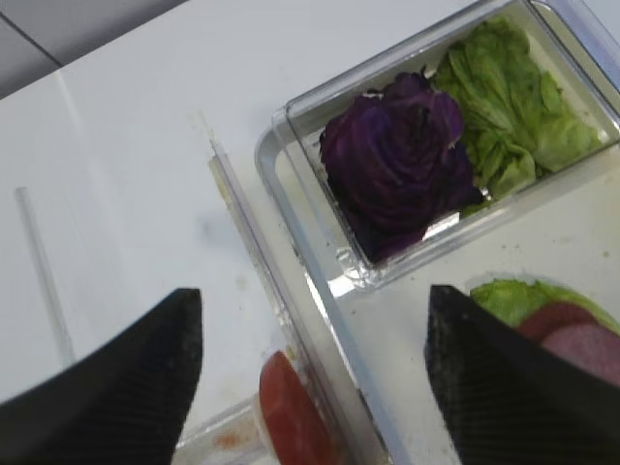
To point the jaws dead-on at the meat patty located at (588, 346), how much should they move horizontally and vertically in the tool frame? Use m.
0.162 meters to the right / 0.106 meters down
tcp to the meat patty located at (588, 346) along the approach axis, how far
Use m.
approximately 0.127 meters
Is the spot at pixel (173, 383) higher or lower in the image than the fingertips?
lower
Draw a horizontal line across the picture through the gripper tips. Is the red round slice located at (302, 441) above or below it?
below
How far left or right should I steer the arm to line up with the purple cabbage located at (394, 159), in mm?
59 millimeters to the right
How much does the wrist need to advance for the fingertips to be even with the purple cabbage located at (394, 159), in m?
approximately 0.214 meters
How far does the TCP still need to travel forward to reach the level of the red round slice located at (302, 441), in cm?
approximately 10.2 centimeters
